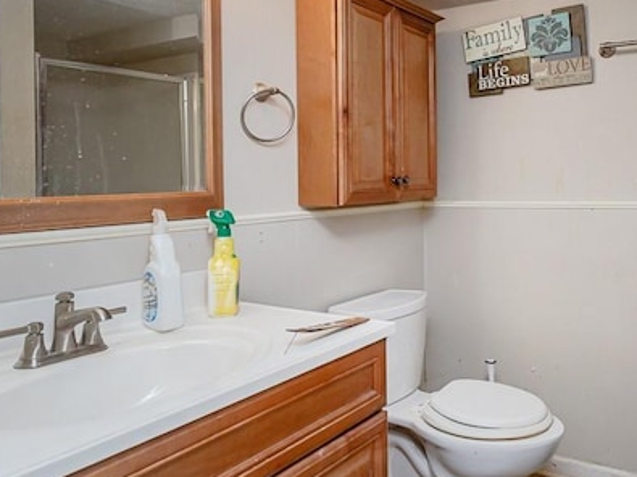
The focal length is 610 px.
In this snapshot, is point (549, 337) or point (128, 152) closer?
point (128, 152)

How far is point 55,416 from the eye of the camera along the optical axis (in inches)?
46.7

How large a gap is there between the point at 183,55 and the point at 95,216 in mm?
498

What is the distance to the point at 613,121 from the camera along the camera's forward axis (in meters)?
2.16

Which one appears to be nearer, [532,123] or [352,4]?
[352,4]

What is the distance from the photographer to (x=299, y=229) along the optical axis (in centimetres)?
203

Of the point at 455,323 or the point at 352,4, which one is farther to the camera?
the point at 455,323

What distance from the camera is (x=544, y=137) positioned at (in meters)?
2.32

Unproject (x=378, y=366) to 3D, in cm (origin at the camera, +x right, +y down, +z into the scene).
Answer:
(14, 30, 145)

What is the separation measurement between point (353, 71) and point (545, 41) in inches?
34.2

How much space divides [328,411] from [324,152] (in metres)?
0.91

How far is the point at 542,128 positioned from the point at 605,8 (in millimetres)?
505

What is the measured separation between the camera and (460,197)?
8.46 ft

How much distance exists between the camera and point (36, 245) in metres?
1.35

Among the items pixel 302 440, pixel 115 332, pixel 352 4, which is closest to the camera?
pixel 302 440

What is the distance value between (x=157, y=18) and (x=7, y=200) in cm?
60

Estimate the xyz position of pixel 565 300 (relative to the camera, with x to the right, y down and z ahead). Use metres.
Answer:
(0.98, 0.25, 2.33)

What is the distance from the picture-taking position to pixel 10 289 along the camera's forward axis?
1.32m

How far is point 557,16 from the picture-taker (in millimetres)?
2213

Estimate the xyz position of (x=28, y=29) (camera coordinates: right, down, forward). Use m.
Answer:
(-0.61, -0.44, 1.33)

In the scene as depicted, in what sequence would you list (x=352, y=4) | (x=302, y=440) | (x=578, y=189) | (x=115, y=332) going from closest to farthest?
(x=302, y=440) → (x=115, y=332) → (x=352, y=4) → (x=578, y=189)

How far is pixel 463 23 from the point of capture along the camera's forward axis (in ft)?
8.17

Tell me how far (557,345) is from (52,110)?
1962 mm
